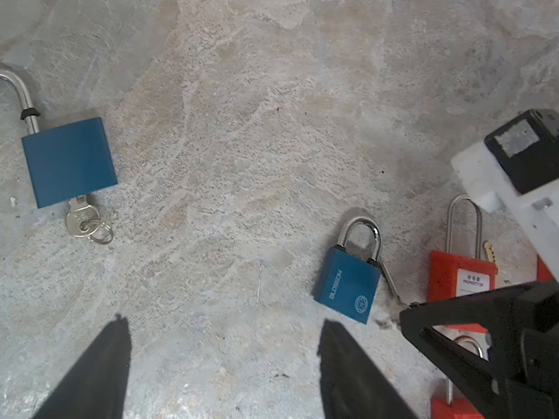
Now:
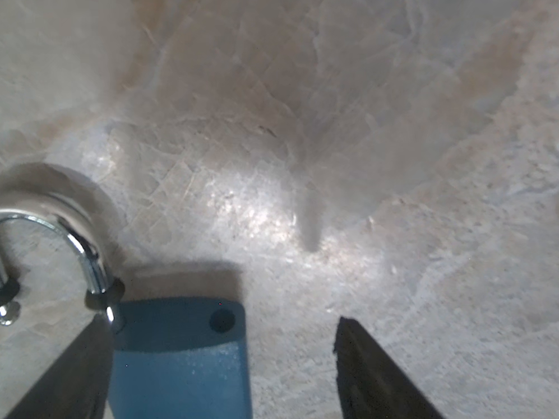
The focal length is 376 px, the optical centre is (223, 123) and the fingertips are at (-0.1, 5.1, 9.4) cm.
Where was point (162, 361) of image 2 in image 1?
[62, 132]
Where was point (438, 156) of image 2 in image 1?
[164, 39]
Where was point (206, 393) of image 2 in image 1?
[90, 152]
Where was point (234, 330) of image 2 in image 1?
[96, 119]
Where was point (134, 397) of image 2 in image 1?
[47, 163]
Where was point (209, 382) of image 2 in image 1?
[91, 143]
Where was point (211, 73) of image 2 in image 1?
[70, 17]
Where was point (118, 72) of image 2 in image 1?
[34, 20]
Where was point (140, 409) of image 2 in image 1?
[52, 172]
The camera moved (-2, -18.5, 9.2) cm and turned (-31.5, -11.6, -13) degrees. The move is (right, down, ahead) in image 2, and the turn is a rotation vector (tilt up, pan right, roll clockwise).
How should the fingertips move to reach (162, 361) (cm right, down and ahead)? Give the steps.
In image 1: (62, 132)
Lens distortion: small
Corrected for the turn = (62, 132) rotated by (31.5, 11.6, 13) degrees = (155, -121)
Shift in y = -121 - 361 = -482 px
Pixels from centre = -121 - 123 = -244 px
Depth = (focal length * move down - pixels from centre * move ahead) / shift = (376 * (-18.5) - (-244) * 9.2) / (-482) = (-6956 - (-2244.8)) / (-482) = -4711.2 / (-482) = 9.8 cm
Right of the camera ≈ -1.5 cm
Down from the camera ≈ 5.8 cm
From the fingertips = (right, down, depth) - fingertips = (-1.5, 5.8, 9.8) - (-0.1, 5.1, 9.4) = (-1.4, 0.7, 0.4) cm
Between the fingers? yes
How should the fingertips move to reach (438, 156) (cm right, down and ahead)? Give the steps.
In image 1: (164, 39)
Lens distortion: small
Corrected for the turn = (164, 39) rotated by (31.5, 11.6, 13) degrees = (292, -245)
Shift in y = -245 - 156 = -401 px
Pixels from centre = -245 - 123 = -368 px
Depth = (focal length * move down - pixels from centre * move ahead) / shift = (376 * (-18.5) - (-368) * 9.2) / (-401) = (-6956 - (-3385.6)) / (-401) = -3570.4 / (-401) = 8.9 cm
Right of the camera = (x - centre x) * depth / focal length = (438 - 223) * 8.9 / 376 = 5.1 cm
Down from the camera = (y - centre y) * depth / focal length = (156 - 123) * 8.9 / 376 = 0.8 cm
From the fingertips = (right, down, depth) - fingertips = (5.1, 0.8, 8.9) - (-0.1, 5.1, 9.4) = (5.2, -4.3, -0.5) cm
Between the fingers? no
